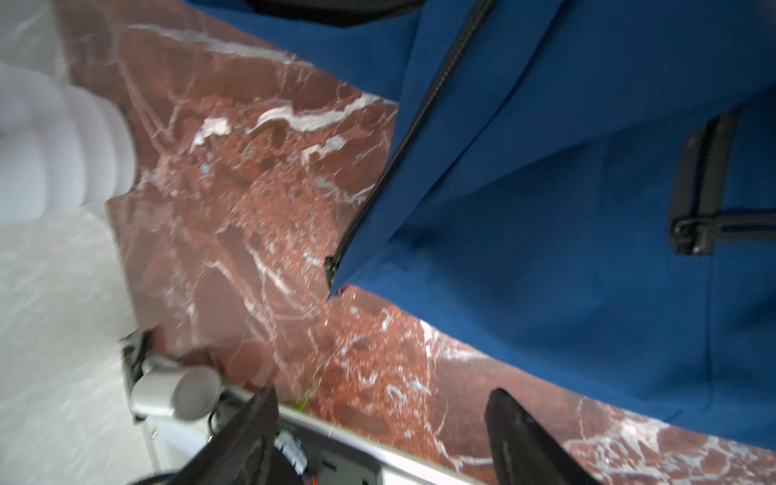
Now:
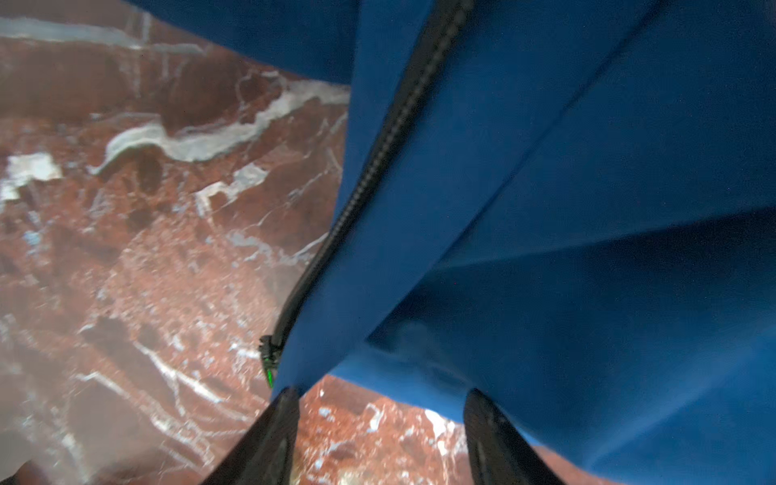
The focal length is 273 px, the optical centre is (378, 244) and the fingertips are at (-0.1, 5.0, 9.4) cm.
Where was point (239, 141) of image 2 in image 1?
[333, 121]
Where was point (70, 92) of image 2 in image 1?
[246, 85]
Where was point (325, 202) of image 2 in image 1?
[376, 164]
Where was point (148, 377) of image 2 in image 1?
[249, 269]
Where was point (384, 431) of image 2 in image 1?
[390, 331]
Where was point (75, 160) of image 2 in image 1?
[239, 124]
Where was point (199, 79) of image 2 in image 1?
[317, 82]
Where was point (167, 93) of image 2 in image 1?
[298, 89]
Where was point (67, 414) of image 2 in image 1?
[194, 290]
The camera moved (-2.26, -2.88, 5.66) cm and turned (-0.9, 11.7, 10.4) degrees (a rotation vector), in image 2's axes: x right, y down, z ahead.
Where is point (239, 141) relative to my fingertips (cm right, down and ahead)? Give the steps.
Same point in image 1: (333, 121)
Lens distortion: small, but non-square pixels can throw off triangulation
Depth by eye: about 10.3 cm
Right of the camera: about -5.2 cm
Down from the camera: about -3.7 cm
From the fingertips = (right, down, depth) - fingertips = (-5.2, -3.7, 10.3) - (-0.1, 5.0, 9.4) = (-5.1, -8.7, 0.9) cm
Is that point where the fingertips would close? no
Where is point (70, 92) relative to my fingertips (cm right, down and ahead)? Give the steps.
Same point in image 1: (246, 85)
Lens distortion: small
With the camera's turn undone = (246, 85) rotated by (0.9, -11.7, -10.4) degrees = (134, 91)
Shift in x = 134 - 70 = 64 px
Pixels from centre = 134 - 378 = -244 px
Depth = (focal length * move right - pixels from centre * move ahead) / shift = (273 * (-2.26) - (-244) * 5.66) / 64 = (-616.98 - (-1381.04)) / 64 = 764.06 / 64 = 11.9 cm
Right of the camera: about -13.4 cm
Down from the camera: about -6.2 cm
From the fingertips = (right, down, depth) - fingertips = (-13.4, -6.2, 11.9) - (-0.1, 5.0, 9.4) = (-13.3, -11.2, 2.5) cm
Is that point where the fingertips would close? no
